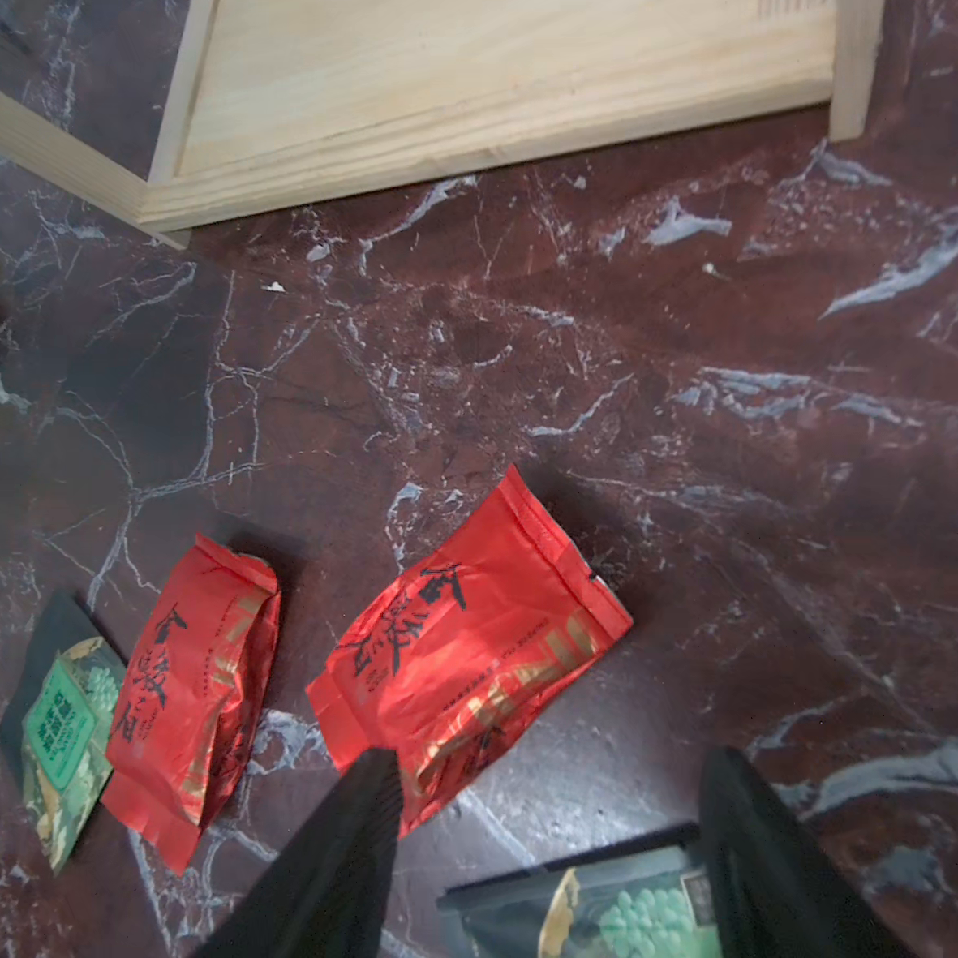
**Question:** which way should the green tea bag at x=75, y=702 move sideways to be horizontally centered in the image? one word please.
**Answer:** right

**Question:** which direction in depth does the green tea bag at x=75, y=702 travel to get to the red tea bag at x=497, y=618: farther from the camera or closer to it?
**Answer:** closer

**Question:** The green tea bag at x=75, y=702 is fixed in place; which horizontal direction should the red tea bag at x=497, y=618 be shifted to reach it?
**Answer:** left

